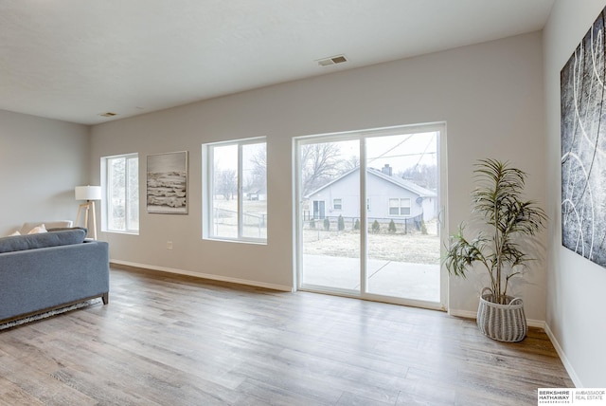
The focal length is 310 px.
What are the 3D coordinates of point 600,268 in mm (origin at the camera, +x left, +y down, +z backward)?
(-1571, 347, -1644)

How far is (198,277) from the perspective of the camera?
484 cm

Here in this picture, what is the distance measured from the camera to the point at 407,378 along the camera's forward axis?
2082mm

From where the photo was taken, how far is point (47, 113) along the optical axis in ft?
17.6

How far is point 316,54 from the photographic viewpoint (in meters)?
3.28

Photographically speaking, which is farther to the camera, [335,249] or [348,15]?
[335,249]

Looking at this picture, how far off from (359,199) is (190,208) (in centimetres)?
274

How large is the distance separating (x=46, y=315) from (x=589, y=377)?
457 cm

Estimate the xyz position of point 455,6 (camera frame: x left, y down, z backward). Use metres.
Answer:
(-1.21, -1.55, -2.46)

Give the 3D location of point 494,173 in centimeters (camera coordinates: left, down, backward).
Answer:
(-186, -29, -303)

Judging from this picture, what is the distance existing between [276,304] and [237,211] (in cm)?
167

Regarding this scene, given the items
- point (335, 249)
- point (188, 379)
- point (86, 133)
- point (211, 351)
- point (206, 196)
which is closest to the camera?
point (188, 379)

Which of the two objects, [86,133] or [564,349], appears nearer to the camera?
[564,349]

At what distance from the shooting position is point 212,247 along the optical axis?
4754 millimetres

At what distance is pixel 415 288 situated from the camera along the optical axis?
351cm

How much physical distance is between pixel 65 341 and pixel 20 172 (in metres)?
4.17

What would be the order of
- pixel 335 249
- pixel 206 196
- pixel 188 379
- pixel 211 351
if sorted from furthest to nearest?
pixel 206 196 → pixel 335 249 → pixel 211 351 → pixel 188 379

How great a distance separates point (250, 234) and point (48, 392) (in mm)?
2840

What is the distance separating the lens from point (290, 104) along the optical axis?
4062mm

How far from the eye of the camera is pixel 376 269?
3707mm

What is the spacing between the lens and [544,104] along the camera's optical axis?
2.78 meters

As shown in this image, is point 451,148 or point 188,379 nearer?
point 188,379

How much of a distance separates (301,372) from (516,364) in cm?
155
